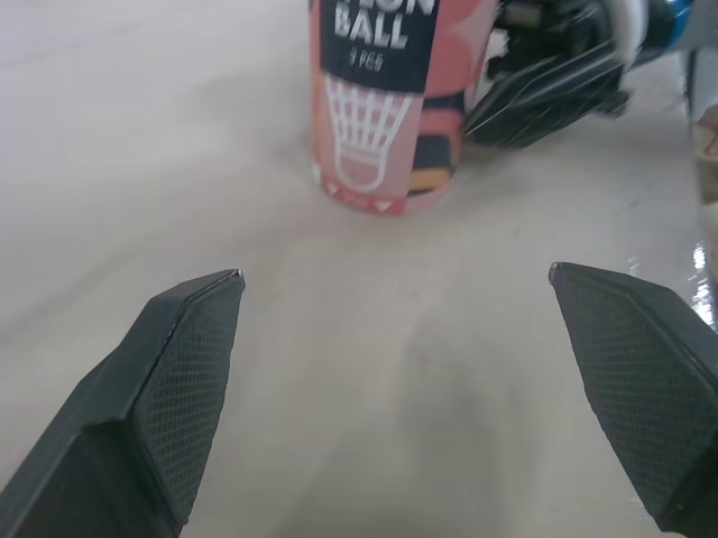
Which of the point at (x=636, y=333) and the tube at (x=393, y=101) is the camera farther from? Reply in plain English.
Of the point at (x=636, y=333) and the tube at (x=393, y=101), the more remote from the camera is the tube at (x=393, y=101).

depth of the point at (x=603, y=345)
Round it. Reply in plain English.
The camera sees the point at (x=603, y=345) at a depth of 0.08 m.

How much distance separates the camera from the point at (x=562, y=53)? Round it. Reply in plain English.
Relative to the camera, the point at (x=562, y=53) sits at a depth of 0.19 m.

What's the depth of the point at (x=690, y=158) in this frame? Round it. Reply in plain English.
The range from the camera to the point at (x=690, y=158) is 0.24 m.

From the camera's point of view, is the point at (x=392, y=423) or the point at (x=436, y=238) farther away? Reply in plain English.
Checking the point at (x=436, y=238) against the point at (x=392, y=423), the farther from the camera turns out to be the point at (x=436, y=238).

